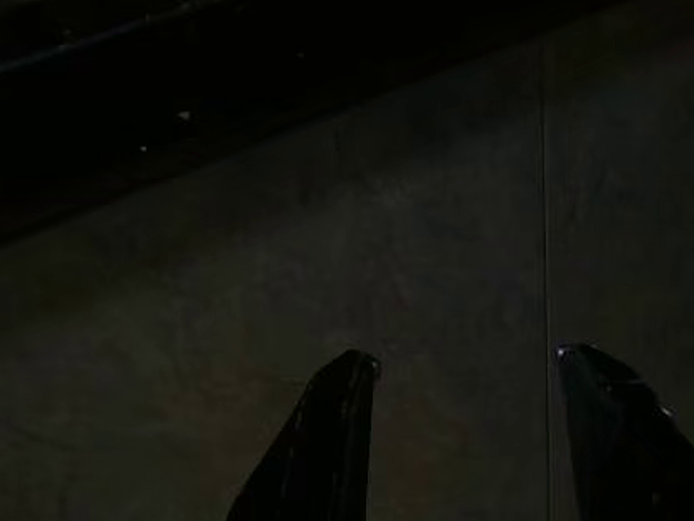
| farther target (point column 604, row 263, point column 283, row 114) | point column 604, row 263 |
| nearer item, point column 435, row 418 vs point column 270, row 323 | point column 270, row 323 |
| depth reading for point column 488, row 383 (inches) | 17.1 |
